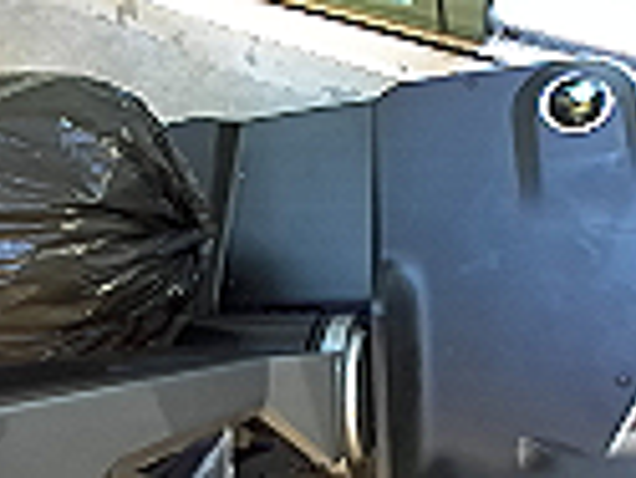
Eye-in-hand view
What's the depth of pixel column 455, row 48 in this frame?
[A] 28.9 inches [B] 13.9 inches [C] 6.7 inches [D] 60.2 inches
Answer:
A
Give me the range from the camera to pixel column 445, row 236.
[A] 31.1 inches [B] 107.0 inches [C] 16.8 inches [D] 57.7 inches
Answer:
C
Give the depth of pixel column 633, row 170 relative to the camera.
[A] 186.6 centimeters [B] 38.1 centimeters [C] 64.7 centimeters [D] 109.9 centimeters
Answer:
B
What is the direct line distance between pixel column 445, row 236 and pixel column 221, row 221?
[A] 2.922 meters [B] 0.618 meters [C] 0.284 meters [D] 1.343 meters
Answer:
C
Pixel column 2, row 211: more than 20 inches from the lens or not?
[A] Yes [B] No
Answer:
B
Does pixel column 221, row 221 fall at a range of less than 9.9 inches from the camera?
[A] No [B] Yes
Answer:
A
